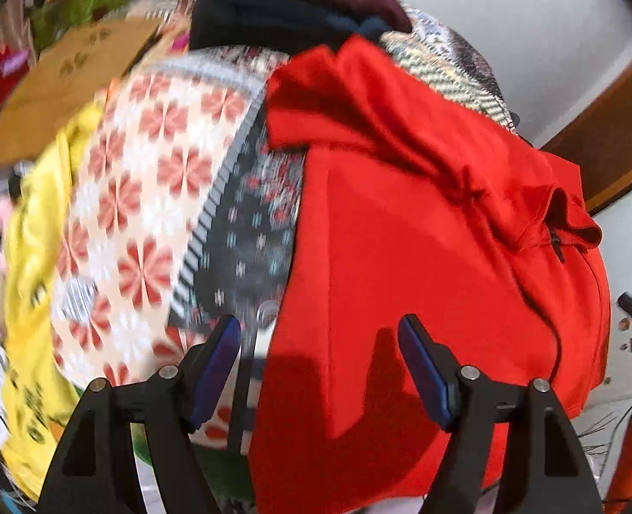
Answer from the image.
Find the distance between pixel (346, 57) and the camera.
Looks like 190 mm.
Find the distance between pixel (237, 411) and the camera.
Looks like 120 mm.
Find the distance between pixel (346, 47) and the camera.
Looks like 195 mm.
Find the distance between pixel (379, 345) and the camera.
Looks like 144 mm.
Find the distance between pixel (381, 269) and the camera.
Looks like 167 mm.
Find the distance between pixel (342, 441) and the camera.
Looks like 114 mm.
